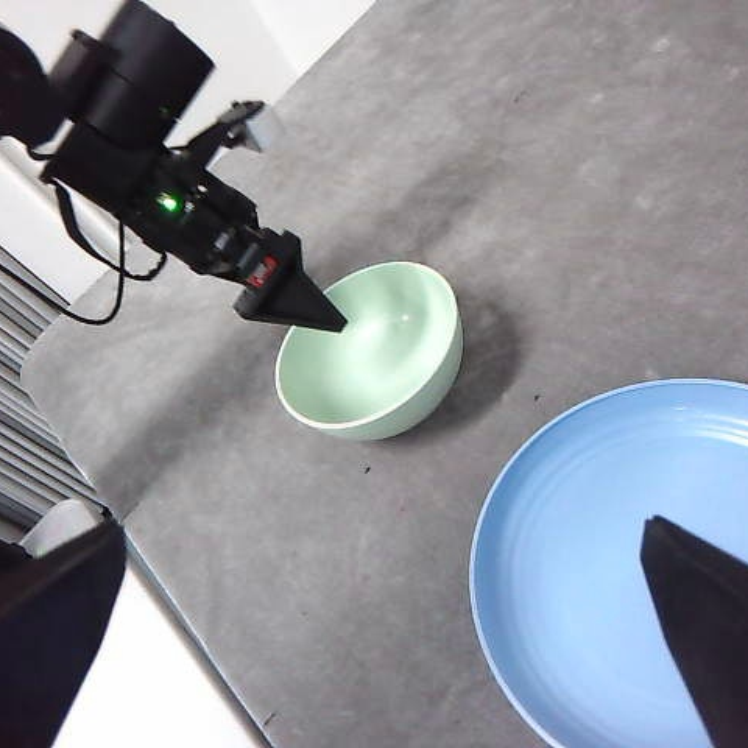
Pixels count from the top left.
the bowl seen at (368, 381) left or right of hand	Left
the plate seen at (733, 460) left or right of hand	Right
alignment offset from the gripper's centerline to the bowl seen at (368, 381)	11 mm left, 120 mm down
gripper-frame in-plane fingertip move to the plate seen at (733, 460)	180 mm right, 102 mm down
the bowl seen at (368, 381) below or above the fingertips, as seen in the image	Above
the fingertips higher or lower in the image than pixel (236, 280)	Lower
